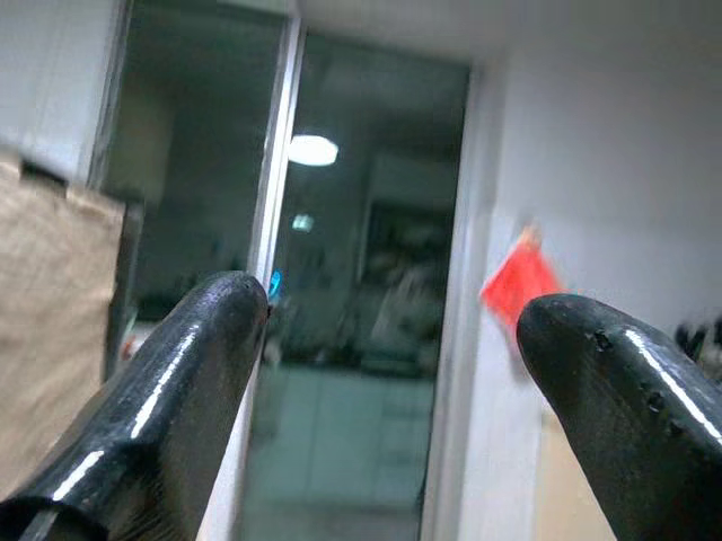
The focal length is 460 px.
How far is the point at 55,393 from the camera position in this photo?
1.424ft

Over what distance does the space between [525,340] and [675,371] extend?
3.9cm

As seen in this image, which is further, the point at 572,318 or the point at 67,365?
the point at 67,365

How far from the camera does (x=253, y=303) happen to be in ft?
0.309

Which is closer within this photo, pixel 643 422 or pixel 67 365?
pixel 643 422

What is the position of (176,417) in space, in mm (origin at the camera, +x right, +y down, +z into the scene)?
(-24, 20, 61)

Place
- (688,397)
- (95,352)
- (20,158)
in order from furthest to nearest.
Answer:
(95,352) > (20,158) > (688,397)

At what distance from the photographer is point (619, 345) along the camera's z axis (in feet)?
0.233

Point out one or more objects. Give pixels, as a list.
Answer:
- ceiling lamp [313,148]

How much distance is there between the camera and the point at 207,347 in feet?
0.237

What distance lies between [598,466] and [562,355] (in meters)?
0.019

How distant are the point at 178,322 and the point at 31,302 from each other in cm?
38.9

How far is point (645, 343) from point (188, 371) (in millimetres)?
68

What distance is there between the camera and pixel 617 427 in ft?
0.231

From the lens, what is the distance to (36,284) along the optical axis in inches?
15.19

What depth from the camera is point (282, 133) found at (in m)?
1.254

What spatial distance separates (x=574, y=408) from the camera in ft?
0.270

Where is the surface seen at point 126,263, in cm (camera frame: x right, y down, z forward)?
(-27.6, -0.1, 55.9)
